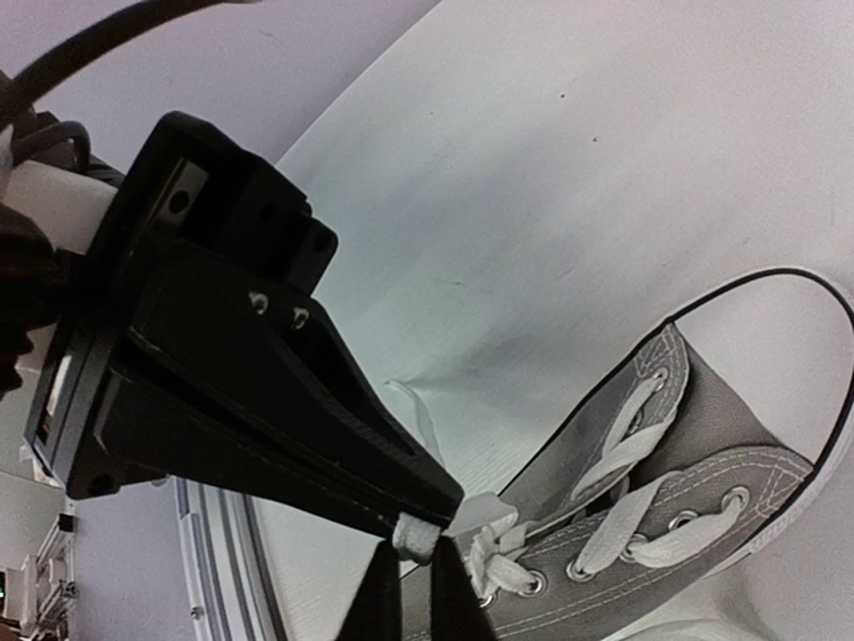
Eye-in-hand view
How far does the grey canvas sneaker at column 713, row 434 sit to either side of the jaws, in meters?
right 0.085

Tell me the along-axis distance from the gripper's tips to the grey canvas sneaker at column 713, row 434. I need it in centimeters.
2.6

